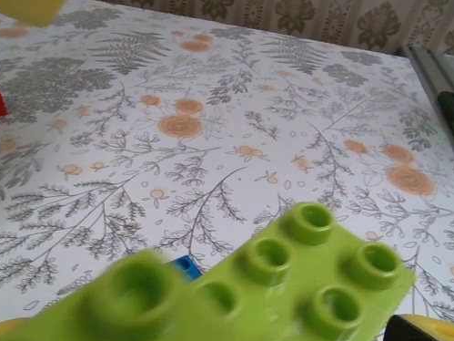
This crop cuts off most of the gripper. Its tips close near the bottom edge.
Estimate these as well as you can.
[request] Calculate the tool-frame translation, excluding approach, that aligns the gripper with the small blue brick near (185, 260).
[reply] Left by 1.4 centimetres, then down by 3.5 centimetres
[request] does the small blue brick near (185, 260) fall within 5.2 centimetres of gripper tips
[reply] No
